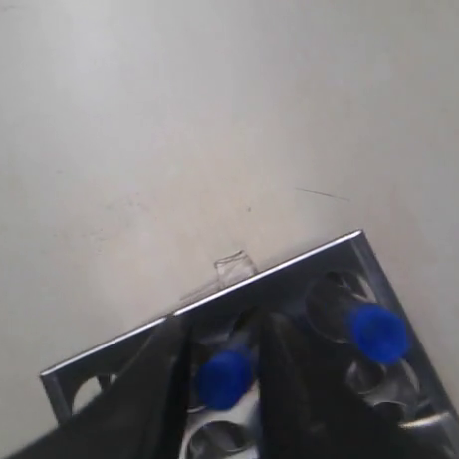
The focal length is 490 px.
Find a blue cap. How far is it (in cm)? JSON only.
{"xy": [377, 331], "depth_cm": 11.1}
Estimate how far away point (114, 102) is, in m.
0.249
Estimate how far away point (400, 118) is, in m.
0.238
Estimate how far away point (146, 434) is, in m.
0.069
